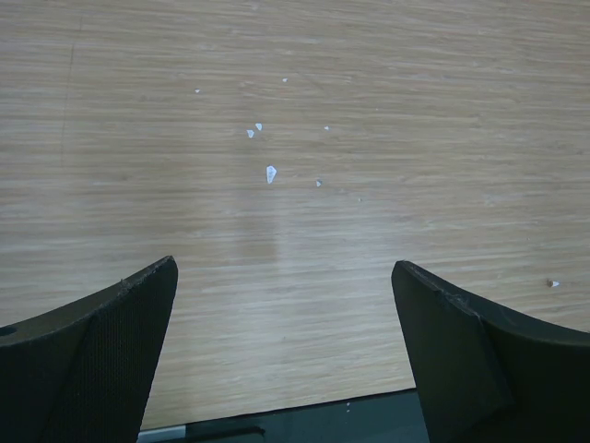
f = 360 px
the spot at pixel <89, 270> z distance from camera:
30.3 cm.
depth reading for the spot at pixel <109, 132>:
30.6 cm.
distance from camera to the spot at pixel <361, 142>:
35.8 cm.
depth reading for the spot at pixel <328, 340>:
35.1 cm.
the spot at pixel <41, 257> z distance from camera:
29.5 cm.
range the spot at pixel <361, 142> to the spot at pixel <109, 132>:
23.0 cm.
the spot at pixel <415, 70> depth (from camera):
37.1 cm.
range to the spot at pixel <348, 27>:
35.4 cm.
